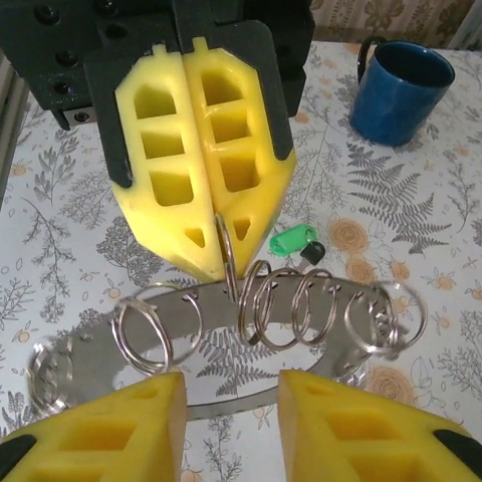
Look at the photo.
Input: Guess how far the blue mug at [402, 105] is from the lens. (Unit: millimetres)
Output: About 415 mm from the camera.
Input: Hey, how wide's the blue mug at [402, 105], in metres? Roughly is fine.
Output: About 0.08 m across.
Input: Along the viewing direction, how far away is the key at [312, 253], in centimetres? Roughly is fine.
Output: 36 cm or so.
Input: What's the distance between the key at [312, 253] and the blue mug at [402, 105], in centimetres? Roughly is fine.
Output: My estimate is 20 cm.
